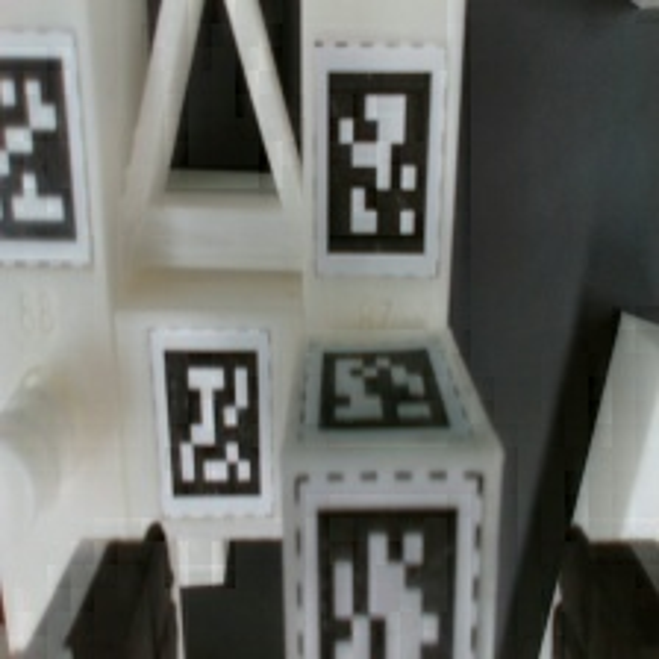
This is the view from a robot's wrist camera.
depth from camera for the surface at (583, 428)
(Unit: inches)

8.3 inches

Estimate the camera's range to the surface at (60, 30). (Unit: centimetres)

9.3 centimetres

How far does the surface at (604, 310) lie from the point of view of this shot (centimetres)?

20.2 centimetres

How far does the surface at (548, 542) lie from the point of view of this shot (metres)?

0.223 metres

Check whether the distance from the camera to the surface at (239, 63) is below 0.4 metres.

yes

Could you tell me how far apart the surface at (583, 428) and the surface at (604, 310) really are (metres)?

0.032 metres

